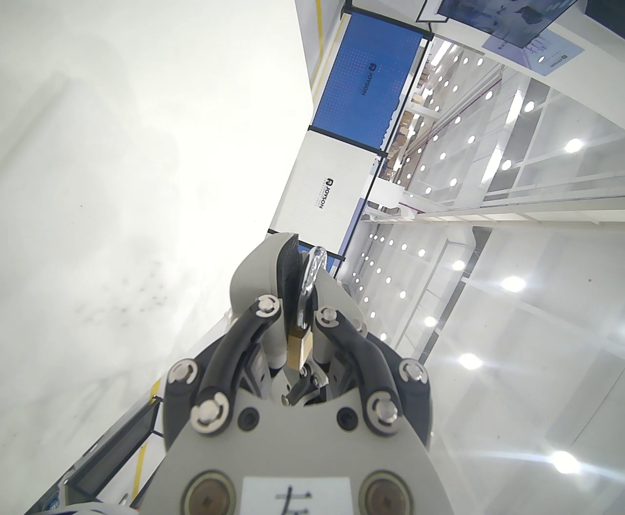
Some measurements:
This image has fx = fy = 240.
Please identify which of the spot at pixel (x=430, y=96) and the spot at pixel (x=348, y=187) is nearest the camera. Of the two, the spot at pixel (x=430, y=96) and the spot at pixel (x=348, y=187), the one nearest the camera is the spot at pixel (x=348, y=187).
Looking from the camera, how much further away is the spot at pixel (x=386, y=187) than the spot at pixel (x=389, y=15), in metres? The depth offset of the spot at pixel (x=386, y=187) relative to the spot at pixel (x=389, y=15) is 2.89 meters.
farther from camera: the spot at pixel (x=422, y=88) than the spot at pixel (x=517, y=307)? yes
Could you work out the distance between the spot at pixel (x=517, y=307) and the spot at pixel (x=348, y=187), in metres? The vector from the spot at pixel (x=517, y=307) to the spot at pixel (x=348, y=187) has a length of 4.00 meters.
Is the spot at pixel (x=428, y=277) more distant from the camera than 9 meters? no
